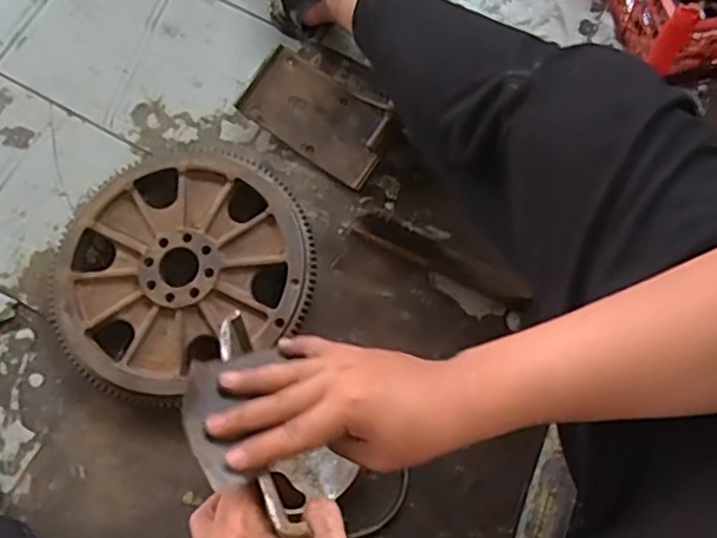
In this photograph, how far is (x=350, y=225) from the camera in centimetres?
84.3

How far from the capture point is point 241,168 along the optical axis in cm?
83.7

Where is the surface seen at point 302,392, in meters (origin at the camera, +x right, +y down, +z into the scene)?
(-0.038, 0.084, 0.466)

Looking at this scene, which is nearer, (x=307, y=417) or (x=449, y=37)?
(x=307, y=417)

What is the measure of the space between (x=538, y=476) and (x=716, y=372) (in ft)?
1.157

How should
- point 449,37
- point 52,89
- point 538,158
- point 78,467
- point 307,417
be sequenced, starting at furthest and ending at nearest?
point 52,89 > point 78,467 > point 449,37 > point 538,158 > point 307,417

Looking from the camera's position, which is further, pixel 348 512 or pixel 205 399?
pixel 348 512

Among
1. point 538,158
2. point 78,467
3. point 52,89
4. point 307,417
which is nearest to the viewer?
point 307,417

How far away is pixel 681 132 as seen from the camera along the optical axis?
539mm

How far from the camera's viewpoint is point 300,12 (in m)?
0.870

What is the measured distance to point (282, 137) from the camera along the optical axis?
877 millimetres

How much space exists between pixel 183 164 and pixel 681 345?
2.004 ft

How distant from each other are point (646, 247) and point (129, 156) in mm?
652

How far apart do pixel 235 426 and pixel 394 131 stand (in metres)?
0.527

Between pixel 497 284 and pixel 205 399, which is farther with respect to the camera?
pixel 497 284

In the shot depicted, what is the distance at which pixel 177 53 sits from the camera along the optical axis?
36.79 inches

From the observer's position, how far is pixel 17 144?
898mm

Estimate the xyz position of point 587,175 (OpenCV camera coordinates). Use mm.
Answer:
(190, -78, 569)

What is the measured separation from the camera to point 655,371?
0.439m

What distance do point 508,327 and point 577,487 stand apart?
28.9 centimetres

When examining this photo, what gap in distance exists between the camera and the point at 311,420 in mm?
447

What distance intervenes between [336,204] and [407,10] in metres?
0.245

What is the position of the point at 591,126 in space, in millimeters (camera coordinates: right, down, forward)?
(192, -117, 565)
